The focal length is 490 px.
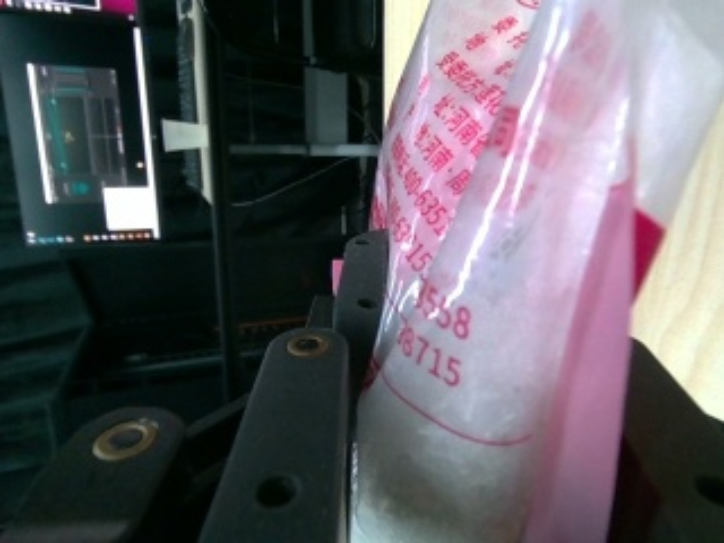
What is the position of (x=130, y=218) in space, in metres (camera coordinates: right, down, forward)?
(-0.781, -0.180, 1.726)

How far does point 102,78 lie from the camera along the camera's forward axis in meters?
1.618

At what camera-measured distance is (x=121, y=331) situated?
2016mm

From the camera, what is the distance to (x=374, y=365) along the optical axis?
0.081 metres

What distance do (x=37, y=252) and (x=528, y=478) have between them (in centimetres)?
200.8

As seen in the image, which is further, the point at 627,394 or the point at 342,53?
the point at 342,53

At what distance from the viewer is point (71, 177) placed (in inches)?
65.51

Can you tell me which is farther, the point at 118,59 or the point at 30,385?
the point at 30,385

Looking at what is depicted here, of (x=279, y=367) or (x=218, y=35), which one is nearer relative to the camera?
(x=279, y=367)

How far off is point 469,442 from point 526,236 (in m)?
0.028

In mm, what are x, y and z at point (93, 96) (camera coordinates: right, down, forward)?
(-848, -558, 1623)

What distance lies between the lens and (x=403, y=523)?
0.072 metres

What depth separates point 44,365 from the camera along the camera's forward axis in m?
2.088

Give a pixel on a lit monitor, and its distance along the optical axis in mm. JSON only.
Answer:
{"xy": [91, 125], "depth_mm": 1639}

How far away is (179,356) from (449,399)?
6.721 ft

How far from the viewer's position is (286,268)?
181.3 centimetres

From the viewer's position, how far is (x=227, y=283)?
1247 mm

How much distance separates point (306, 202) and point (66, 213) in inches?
32.02
